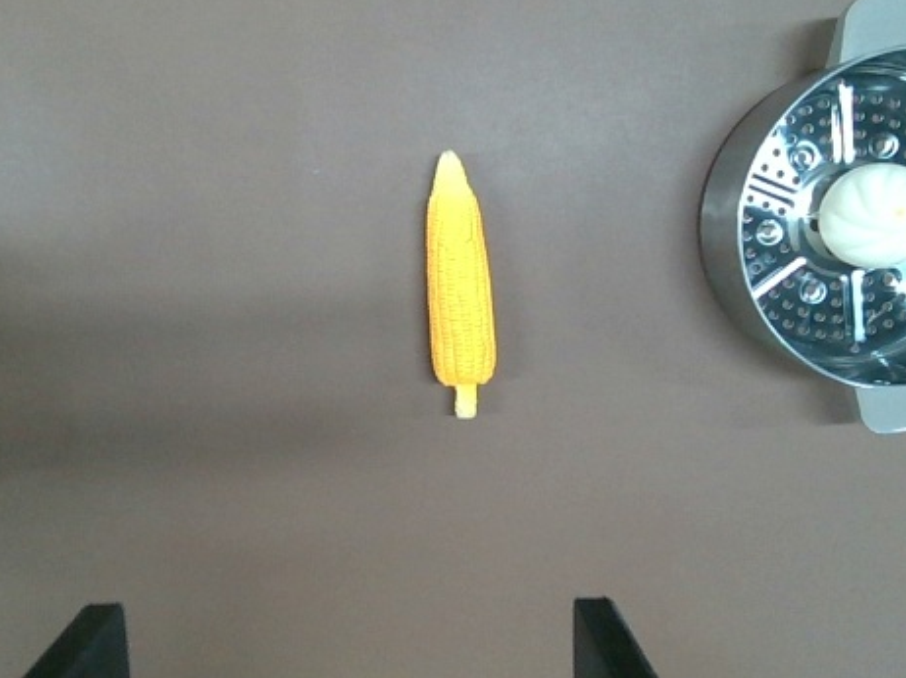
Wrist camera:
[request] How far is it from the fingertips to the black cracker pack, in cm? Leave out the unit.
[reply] can't see any black cracker pack
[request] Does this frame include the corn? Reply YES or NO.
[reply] YES
